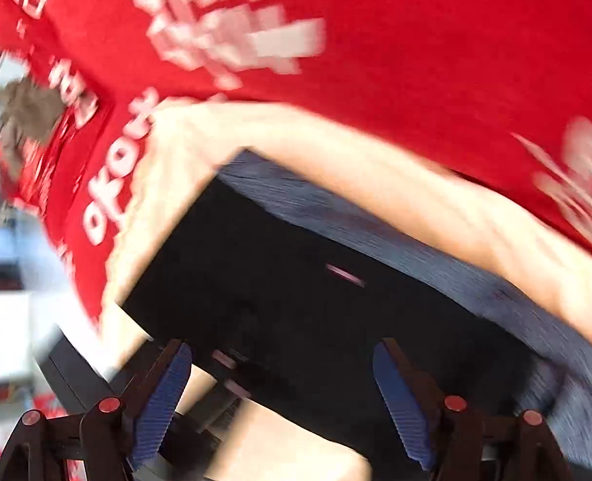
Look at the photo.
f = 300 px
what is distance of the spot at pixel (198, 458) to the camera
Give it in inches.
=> 5.7 inches
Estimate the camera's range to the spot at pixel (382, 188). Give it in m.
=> 0.252 meters
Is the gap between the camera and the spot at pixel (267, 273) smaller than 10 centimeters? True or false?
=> False
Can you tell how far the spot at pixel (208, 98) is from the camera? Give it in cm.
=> 35.6 centimeters
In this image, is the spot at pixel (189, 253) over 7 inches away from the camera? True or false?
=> True
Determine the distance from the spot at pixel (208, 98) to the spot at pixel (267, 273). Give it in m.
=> 0.254 meters
